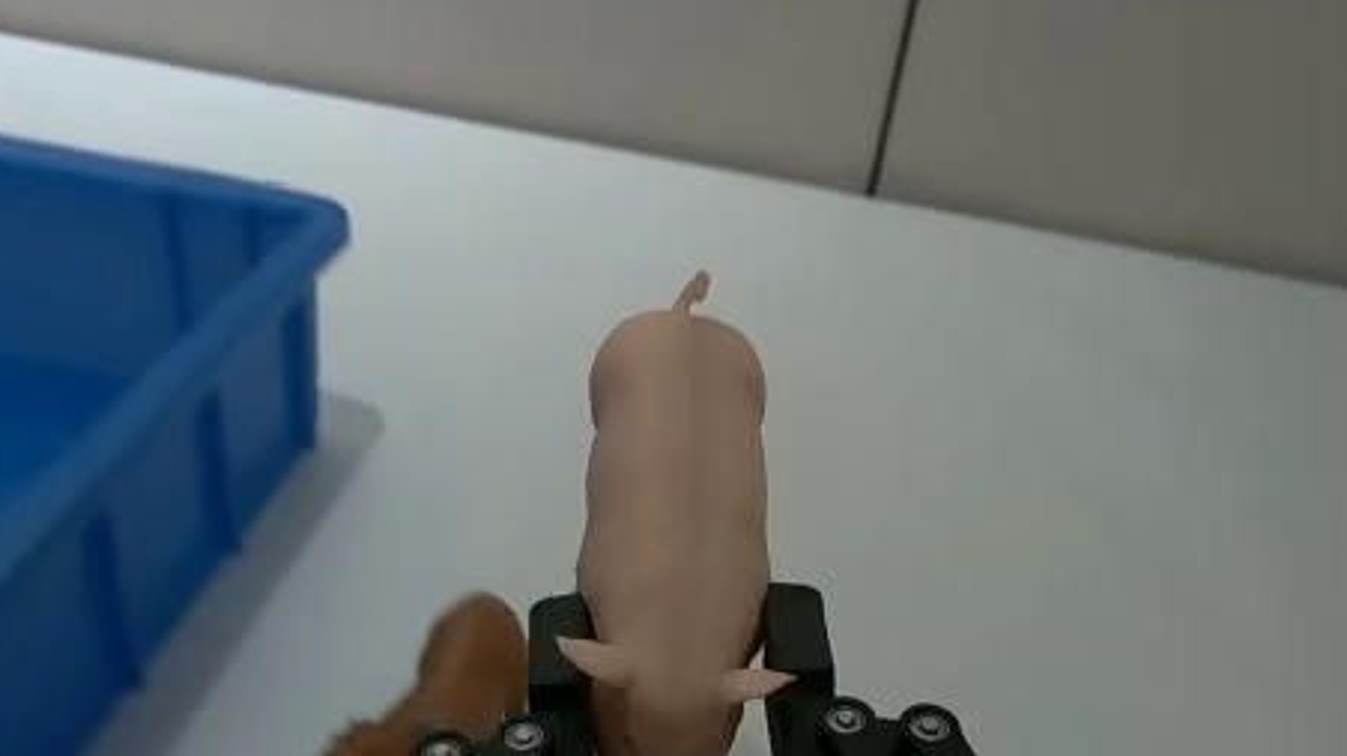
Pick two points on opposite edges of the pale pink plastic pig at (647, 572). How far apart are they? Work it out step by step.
Actual size ≈ 2.7 cm
Endpoints: (578, 579), (765, 562)
Apparent size = √((765 − 578)² + (579 − 562)²) = 188 px
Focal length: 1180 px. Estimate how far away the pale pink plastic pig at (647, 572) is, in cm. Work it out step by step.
Distance = focal length × actual size / apparent size = 1180 × 2.7 / 188 = 16.9 cm
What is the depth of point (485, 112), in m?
0.588
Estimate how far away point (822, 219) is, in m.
0.528
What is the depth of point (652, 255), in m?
0.486
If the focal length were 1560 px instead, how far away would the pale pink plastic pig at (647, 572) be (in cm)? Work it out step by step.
Distance = focal length × actual size / apparent size = 1560 × 2.7 / 188 = 22.4 cm
